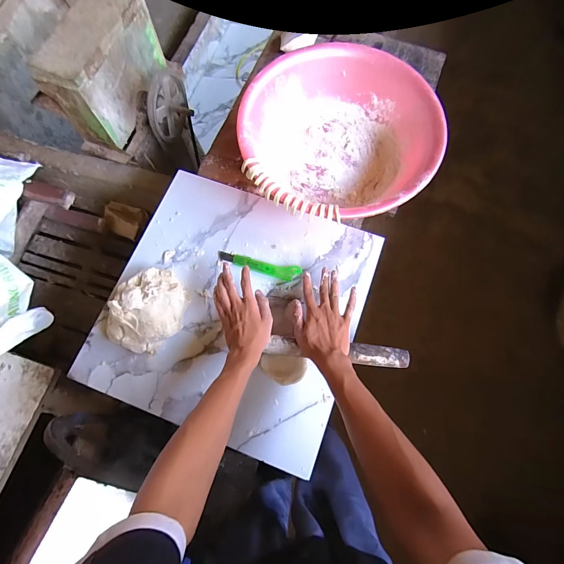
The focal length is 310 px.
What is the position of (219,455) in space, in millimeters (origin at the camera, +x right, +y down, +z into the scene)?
(-79, 219, 389)

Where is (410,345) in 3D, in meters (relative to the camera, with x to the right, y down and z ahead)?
(0.624, 0.311, 1.504)

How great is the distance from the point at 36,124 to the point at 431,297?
1.981 metres

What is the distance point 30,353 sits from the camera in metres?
0.850

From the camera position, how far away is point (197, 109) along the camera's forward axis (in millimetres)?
1805

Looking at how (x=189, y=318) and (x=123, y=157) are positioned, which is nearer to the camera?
(x=189, y=318)

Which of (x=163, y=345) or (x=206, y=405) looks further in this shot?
(x=163, y=345)

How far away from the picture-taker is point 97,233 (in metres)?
1.023

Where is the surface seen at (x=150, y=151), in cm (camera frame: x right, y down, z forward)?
(-42.2, -41.9, 99.4)

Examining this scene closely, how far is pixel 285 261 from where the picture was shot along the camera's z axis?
2.135 ft

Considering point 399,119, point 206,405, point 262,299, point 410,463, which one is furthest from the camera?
point 399,119

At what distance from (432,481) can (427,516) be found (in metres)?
0.039

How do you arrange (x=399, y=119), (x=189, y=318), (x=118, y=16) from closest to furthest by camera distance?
(x=189, y=318) < (x=399, y=119) < (x=118, y=16)

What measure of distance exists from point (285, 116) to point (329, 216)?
0.321 meters

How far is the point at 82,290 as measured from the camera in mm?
1021

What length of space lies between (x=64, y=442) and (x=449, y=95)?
2.201 meters

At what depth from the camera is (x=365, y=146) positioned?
73.3cm

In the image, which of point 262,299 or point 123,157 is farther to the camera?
point 123,157

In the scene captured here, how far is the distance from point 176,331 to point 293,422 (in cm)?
27.7

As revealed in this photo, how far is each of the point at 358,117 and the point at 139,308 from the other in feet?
2.183

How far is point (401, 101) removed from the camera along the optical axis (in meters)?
0.692

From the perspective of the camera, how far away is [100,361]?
597mm

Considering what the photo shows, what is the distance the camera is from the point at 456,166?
1.822 meters
